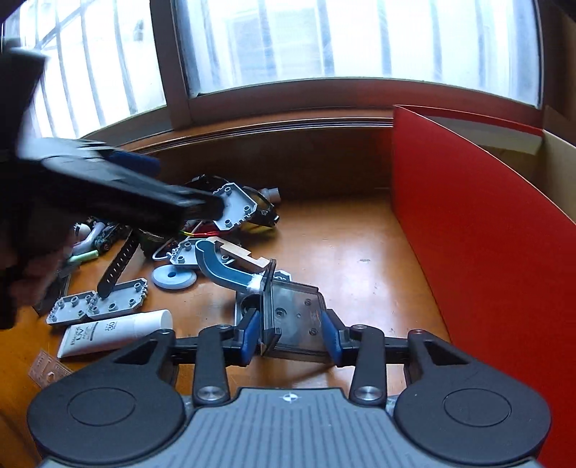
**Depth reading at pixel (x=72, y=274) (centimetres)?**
26.6 cm, roughly.

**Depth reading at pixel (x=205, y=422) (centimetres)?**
4.6 cm, roughly.

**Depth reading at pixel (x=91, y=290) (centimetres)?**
24.0 cm, roughly.

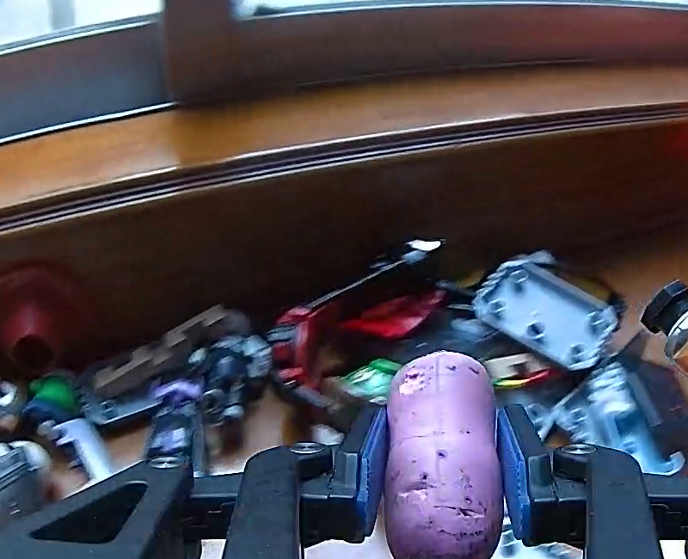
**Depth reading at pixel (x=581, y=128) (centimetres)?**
36.9 cm, roughly.

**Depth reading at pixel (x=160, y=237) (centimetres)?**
31.4 cm, roughly.

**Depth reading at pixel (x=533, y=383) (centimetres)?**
29.5 cm, roughly.

